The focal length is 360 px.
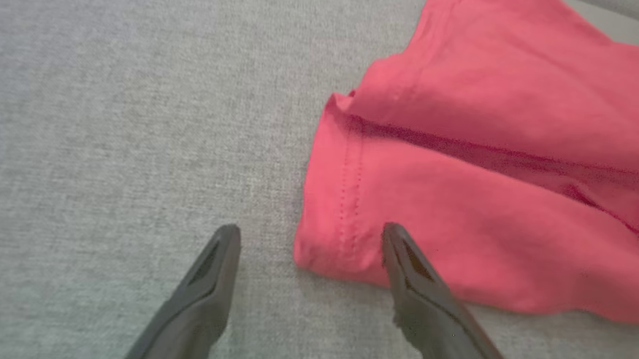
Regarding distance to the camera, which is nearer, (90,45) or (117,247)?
(117,247)

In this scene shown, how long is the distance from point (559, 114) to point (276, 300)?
4.64 inches

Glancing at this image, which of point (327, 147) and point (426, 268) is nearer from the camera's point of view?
point (426, 268)

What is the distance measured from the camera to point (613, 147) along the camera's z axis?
0.417 feet

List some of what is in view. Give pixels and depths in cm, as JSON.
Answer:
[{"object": "garment", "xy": [536, 146], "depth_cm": 13.1}]

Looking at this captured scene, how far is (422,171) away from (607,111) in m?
0.08

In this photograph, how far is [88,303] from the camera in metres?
0.09

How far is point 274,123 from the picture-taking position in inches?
5.48

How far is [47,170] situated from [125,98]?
0.04 metres

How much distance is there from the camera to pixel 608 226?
0.13 m

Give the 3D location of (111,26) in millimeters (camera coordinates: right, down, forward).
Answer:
(-88, -65, 151)

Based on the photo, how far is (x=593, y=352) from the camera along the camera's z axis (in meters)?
0.12

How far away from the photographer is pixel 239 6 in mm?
179

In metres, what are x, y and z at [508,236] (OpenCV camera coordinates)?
(0.061, 0.019, 0.116)

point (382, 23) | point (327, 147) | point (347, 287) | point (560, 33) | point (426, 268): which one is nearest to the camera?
point (426, 268)

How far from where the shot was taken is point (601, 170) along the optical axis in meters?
0.14

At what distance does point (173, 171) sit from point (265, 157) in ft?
0.10

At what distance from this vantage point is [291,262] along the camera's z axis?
110mm
